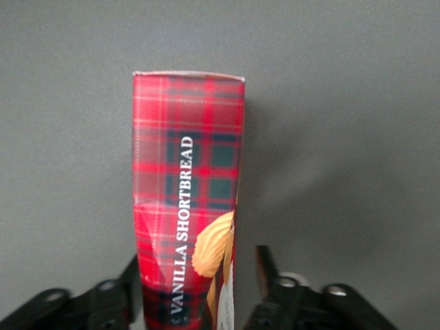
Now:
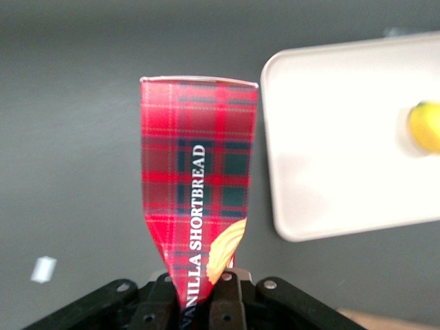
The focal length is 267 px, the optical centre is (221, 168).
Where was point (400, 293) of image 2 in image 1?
out of view
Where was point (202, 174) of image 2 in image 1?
moved
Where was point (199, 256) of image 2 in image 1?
moved
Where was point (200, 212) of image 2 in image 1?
moved
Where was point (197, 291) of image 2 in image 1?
moved
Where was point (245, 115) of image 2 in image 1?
moved
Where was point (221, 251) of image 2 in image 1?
moved
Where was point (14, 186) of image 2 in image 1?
[103, 102]
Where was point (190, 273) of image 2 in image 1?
moved
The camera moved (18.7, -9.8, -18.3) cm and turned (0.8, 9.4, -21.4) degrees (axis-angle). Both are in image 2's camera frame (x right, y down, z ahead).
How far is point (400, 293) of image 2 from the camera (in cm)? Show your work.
In image 1: out of view, so can't triangulate
Depth ≈ 42.0 cm
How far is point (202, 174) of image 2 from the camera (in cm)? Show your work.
In image 1: it moved, so can't triangulate
Depth ≈ 9.0 cm
